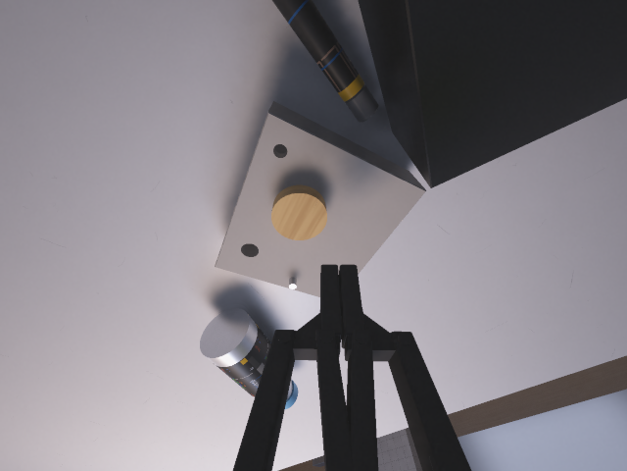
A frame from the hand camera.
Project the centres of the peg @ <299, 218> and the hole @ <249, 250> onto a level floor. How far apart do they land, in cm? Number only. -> 4.1
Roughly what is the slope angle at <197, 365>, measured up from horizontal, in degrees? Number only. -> 0
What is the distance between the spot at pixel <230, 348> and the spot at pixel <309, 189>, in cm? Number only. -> 14.2
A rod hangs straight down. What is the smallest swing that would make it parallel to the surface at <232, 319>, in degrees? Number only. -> 0
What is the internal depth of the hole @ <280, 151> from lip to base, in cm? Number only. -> 0.6
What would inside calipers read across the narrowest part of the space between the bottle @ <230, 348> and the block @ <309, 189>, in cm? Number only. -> 5.8
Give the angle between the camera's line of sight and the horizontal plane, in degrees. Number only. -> 53
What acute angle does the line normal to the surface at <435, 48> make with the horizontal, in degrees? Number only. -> 71
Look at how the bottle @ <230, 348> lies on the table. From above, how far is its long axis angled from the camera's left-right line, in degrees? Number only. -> 72
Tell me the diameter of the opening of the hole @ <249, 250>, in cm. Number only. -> 1.1
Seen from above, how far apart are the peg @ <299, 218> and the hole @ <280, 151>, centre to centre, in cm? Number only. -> 3.2
